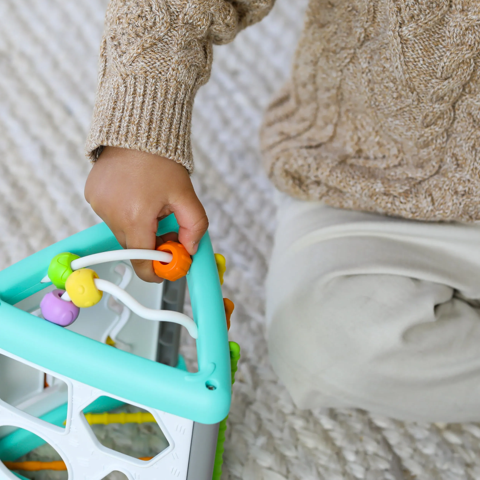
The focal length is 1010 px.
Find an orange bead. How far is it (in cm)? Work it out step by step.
Pixel: (175, 263)
Edge pixels: (168, 280), (178, 243)
Size in pixels = sqrt((178 - 168)**2 + (280 - 243)**2) = 38 px
Physical size ~ 2.7 cm
Distance = focal length * physical size / size in pixels = 1010 * 2.7 / 38 = 71.8 cm
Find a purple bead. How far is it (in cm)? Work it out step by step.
Pixel: (58, 308)
Edge pixels: (43, 297), (74, 320)
Size in pixels = sqrt((74 - 43)**2 + (320 - 297)**2) = 39 px
Physical size ~ 2.6 cm
Distance = focal length * physical size / size in pixels = 1010 * 2.6 / 39 = 67.3 cm
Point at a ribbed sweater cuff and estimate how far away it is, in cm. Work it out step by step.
Pixel: (143, 118)
Edge pixels: (94, 111), (190, 122)
Size in pixels = sqrt((190 - 94)**2 + (122 - 111)**2) = 97 px
Physical size ~ 7.0 cm
Distance = focal length * physical size / size in pixels = 1010 * 7.0 / 97 = 72.9 cm
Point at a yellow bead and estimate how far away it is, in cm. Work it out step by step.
Pixel: (83, 288)
Edge pixels: (78, 269), (89, 306)
Size in pixels = sqrt((89 - 78)**2 + (306 - 269)**2) = 39 px
Physical size ~ 2.6 cm
Distance = focal length * physical size / size in pixels = 1010 * 2.6 / 39 = 67.3 cm
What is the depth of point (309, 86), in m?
0.874
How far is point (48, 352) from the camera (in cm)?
64.7
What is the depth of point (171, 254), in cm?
70.2
